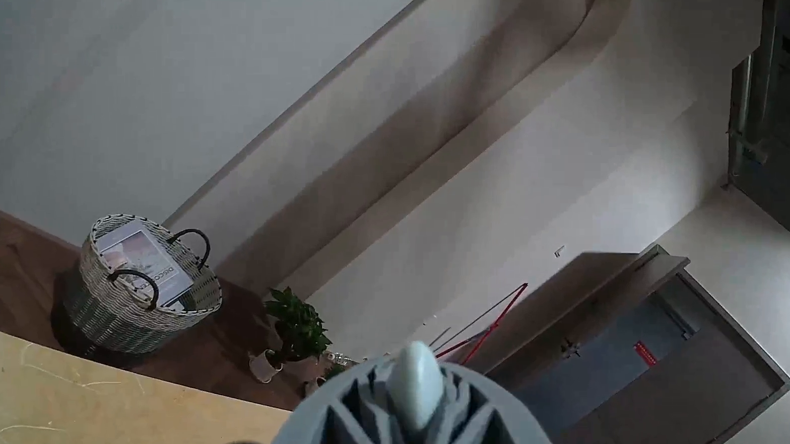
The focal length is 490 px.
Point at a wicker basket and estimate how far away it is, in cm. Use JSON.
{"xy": [115, 319], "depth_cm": 116.1}
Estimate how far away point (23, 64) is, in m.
1.25
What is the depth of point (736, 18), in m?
2.34
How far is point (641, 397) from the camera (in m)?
3.76
